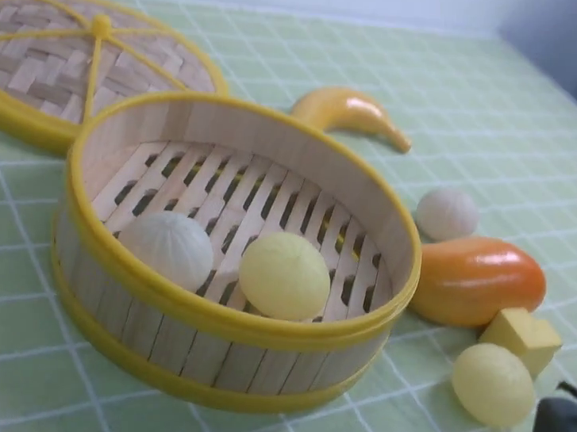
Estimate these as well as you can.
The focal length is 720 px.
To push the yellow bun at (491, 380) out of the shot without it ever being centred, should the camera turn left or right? left
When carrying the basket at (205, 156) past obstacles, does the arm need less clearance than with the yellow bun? no
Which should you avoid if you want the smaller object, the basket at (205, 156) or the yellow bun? the basket
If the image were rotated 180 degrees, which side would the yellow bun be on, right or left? left
